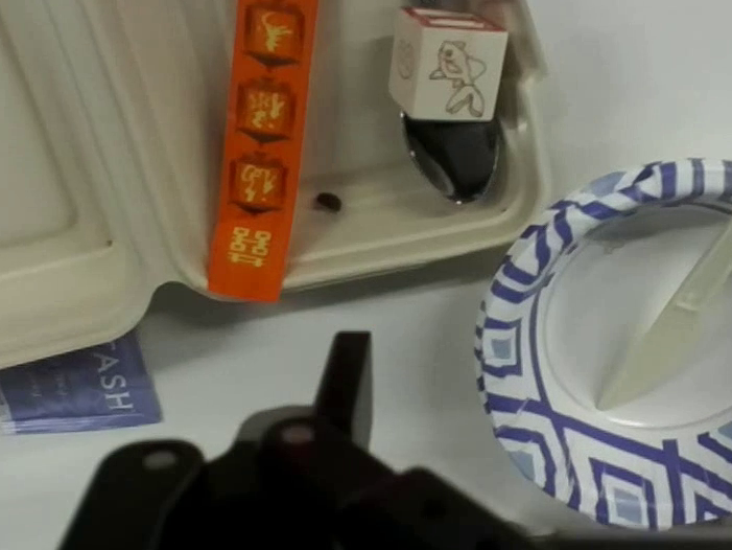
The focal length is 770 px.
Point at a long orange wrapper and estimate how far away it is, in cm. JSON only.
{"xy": [252, 223], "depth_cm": 28.8}
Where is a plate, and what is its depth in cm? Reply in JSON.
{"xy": [669, 461], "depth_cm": 32.5}
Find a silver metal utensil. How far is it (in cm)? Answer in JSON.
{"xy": [451, 147], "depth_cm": 27.2}
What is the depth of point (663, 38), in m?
0.279
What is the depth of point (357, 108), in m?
0.292
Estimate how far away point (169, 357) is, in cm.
34.6
